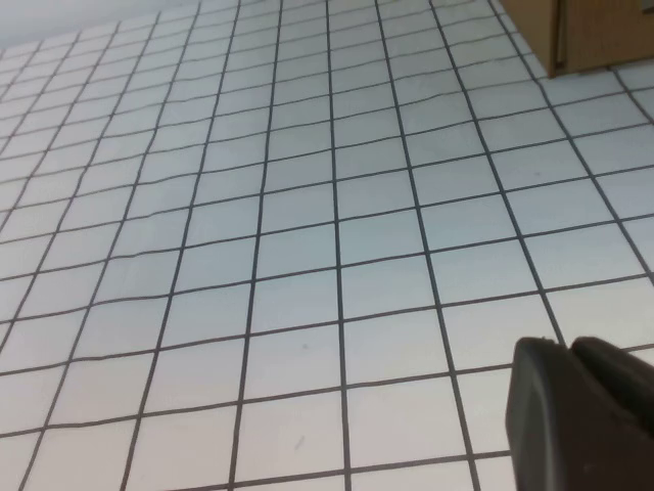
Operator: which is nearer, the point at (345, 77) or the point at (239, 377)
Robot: Looks like the point at (239, 377).
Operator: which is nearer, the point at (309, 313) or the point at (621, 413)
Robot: Looks like the point at (621, 413).
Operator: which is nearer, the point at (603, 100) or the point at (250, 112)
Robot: Looks like the point at (603, 100).
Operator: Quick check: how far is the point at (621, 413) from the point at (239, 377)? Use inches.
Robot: Around 8.9 in, point to point.
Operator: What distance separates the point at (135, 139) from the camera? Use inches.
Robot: It's roughly 19.8 in from the lens.
